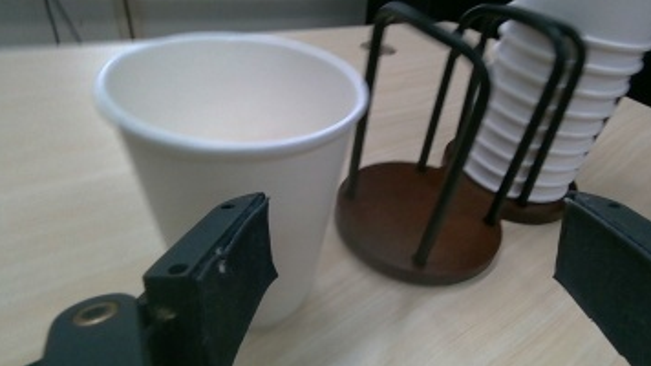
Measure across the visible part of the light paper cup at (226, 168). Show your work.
Actual size ≈ 7.0 cm
Endpoints: (124, 137), (332, 200)
Size in the image = √((332 - 124)² + (200 - 137)²) = 217 px
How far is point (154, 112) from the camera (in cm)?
15.2
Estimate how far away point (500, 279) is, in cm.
23.1
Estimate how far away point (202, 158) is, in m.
0.107
